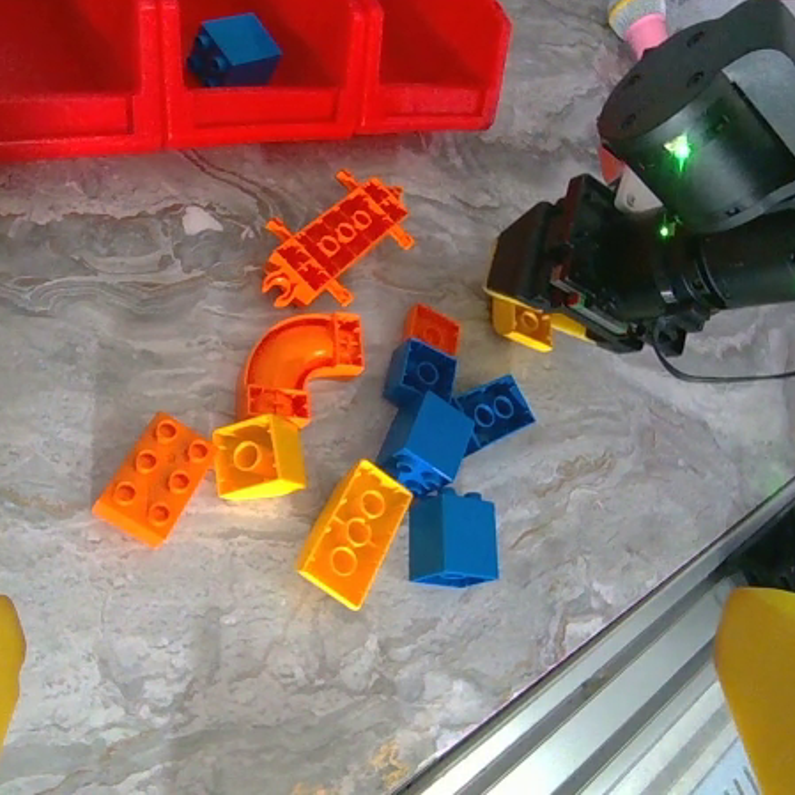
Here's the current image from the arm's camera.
Q1. vertically in the picture, does the yellow lego at column 521, row 323 go down or up to reach the metal rail at column 631, row 654?
A1. down

Q2. Keeping the camera still, which direction would the yellow lego at column 521, row 323 have to move to be centred left-to-right in the image? Answer left or right.
A2. left

Q3. The gripper won't move. Which way, right or left in this image, does the metal rail at column 631, row 654 have to travel to get in line with it?
A3. left

